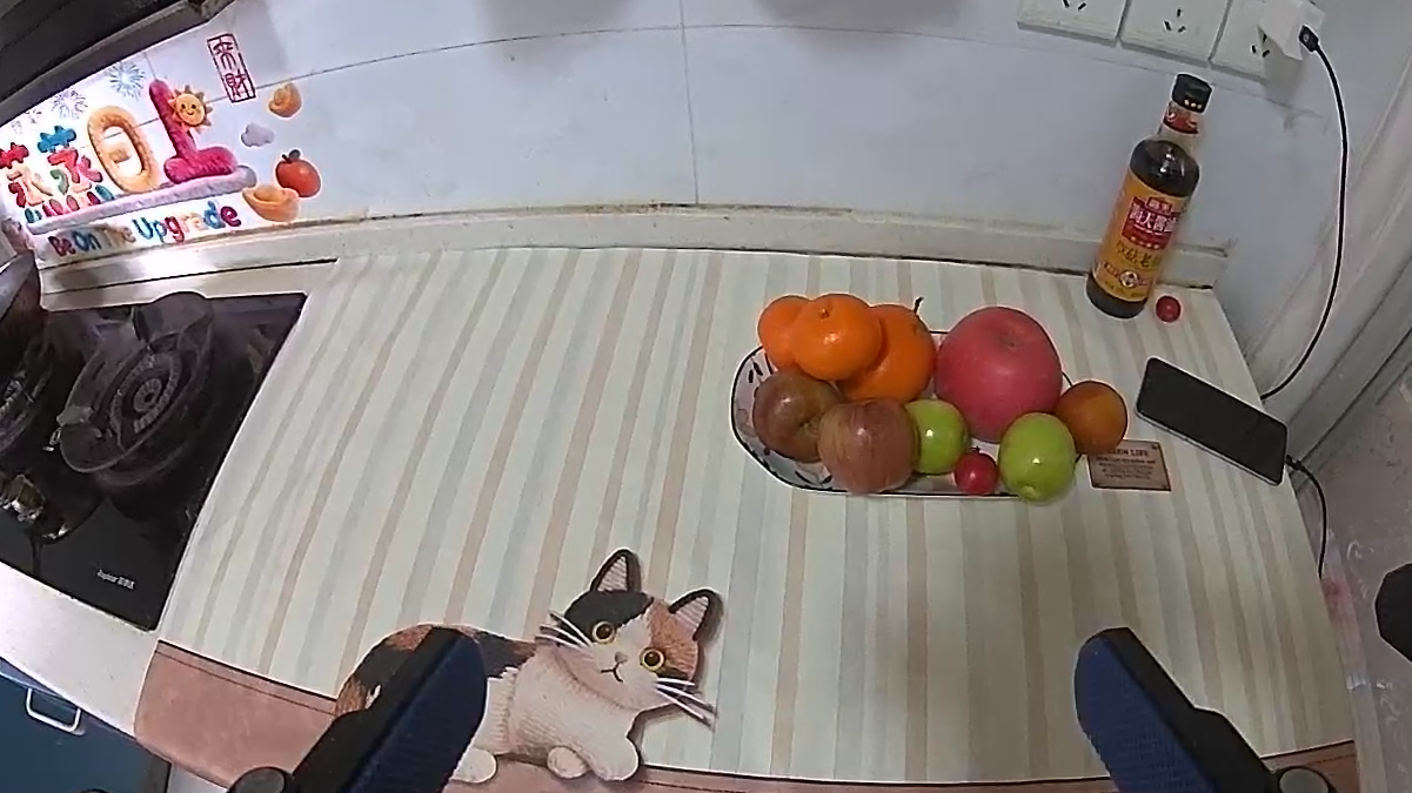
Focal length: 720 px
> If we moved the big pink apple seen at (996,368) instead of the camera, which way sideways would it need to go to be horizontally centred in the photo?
left
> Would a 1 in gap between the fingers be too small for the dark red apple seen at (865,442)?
Yep
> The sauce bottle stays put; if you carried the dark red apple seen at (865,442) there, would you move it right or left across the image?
right
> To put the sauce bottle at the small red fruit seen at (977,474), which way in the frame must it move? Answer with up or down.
down
